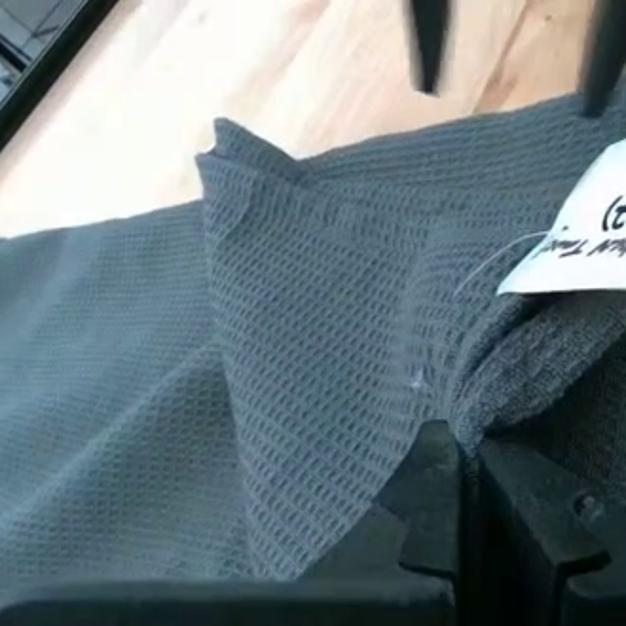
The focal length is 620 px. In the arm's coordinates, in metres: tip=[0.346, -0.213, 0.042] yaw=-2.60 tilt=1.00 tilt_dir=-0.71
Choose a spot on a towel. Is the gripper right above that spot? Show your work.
Towel: pixel (112, 380)
Going straight down, the gripper lands at: (529, 525)
Gap right in the picture: about -0.168 m
Gap up in the picture: about 0.083 m
Picture right, in the arm's axes = (cos(yaw), sin(yaw)) = (cos(-2.60), sin(-2.60)) = (-0.857, -0.516)
Picture up, in the arm's axes = (-sin(yaw), cos(yaw)) = (0.516, -0.857)
Move = gap right * picture right + gap up * picture up = -0.168 * (-0.857, -0.516) + 0.083 * (0.516, -0.857) = (0.187, 0.016) m
New position = tip + move = (0.346, -0.213) + (0.187, 0.016) = (0.533, -0.197) m
Distance to move = sqrt(0.187^2 + 0.016^2) = 0.188 m
Lined up (within 0.02 m)? 0.188 >= 0.02, so no
